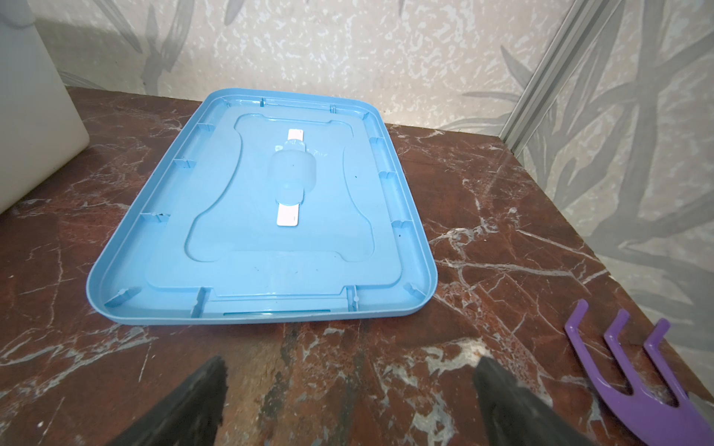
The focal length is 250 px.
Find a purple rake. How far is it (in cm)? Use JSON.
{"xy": [645, 417], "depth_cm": 16.0}
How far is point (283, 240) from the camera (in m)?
0.218
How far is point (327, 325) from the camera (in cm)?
18.1
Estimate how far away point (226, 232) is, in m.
0.216
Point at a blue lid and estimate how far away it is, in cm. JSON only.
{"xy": [271, 223], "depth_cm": 22.8}
